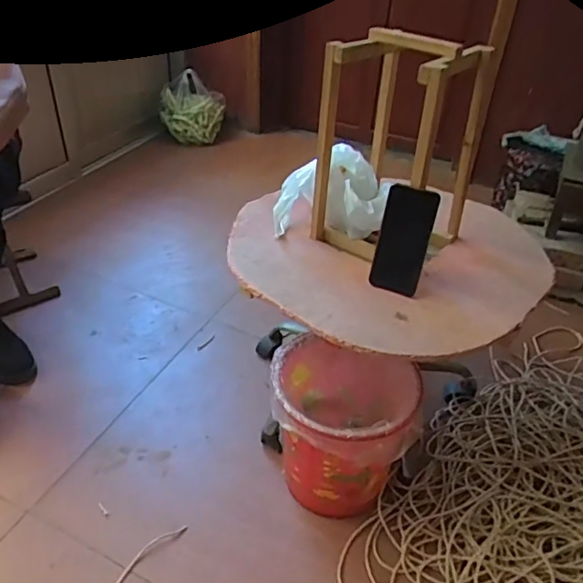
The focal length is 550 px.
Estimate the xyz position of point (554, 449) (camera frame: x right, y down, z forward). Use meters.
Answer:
(0.500, 0.300, 1.055)

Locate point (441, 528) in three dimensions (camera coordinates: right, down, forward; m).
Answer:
(0.258, 0.407, 0.952)

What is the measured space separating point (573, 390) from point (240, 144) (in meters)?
1.49

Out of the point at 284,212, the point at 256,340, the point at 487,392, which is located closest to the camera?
the point at 284,212

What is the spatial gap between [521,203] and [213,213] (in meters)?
0.93

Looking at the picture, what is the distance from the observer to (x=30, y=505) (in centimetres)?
98.0

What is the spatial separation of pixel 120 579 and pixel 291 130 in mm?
1695

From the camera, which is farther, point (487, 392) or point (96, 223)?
point (96, 223)

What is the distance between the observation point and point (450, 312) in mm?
790

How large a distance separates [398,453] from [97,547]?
0.53 metres

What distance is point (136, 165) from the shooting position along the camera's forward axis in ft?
6.84

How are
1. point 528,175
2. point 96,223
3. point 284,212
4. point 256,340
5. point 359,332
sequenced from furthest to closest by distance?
point 96,223
point 528,175
point 256,340
point 284,212
point 359,332

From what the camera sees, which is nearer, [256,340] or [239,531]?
[239,531]

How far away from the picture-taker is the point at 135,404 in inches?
46.31

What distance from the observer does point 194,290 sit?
1453 millimetres

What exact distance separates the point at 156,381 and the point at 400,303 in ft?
2.07

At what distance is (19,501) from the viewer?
1.00 m

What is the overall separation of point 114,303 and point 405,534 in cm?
87.5

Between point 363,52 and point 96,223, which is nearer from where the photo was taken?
point 363,52

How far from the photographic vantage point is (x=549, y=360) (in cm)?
126.1

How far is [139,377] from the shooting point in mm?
1229

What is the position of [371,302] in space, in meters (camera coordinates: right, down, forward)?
(0.120, 0.017, 0.825)

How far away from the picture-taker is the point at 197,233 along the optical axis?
1.68 m
